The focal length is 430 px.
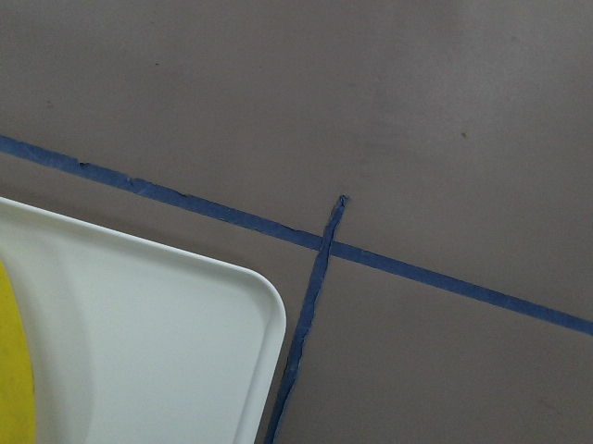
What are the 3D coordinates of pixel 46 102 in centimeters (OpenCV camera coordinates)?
(-15.6, -7.7, 26.9)

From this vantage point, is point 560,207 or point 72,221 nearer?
point 72,221

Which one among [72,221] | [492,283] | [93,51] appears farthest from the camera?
[492,283]

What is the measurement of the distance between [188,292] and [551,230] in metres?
0.269

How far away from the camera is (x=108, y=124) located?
0.274m

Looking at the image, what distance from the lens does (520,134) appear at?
328 mm

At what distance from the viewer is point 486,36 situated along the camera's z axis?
13.06 inches

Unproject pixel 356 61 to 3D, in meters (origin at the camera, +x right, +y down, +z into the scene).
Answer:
(0.043, -0.117, 0.309)

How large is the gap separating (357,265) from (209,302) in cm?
10.1

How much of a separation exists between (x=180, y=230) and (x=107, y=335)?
0.076 m

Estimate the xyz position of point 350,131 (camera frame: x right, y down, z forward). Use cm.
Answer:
(3.8, -6.5, 30.3)

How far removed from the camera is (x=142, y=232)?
271 mm

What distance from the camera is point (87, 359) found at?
25.6 cm

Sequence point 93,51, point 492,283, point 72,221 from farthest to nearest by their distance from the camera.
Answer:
point 492,283 > point 93,51 > point 72,221

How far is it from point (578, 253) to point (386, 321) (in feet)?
0.534

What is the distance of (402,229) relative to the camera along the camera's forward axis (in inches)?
11.94

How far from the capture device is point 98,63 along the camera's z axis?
10.90 inches

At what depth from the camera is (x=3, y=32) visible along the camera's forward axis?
0.879 ft

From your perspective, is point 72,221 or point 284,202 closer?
point 72,221

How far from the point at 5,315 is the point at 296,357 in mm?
172

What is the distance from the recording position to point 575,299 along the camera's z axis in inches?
12.74

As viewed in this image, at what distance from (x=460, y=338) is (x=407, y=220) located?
0.091m

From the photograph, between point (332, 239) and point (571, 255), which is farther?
point (571, 255)
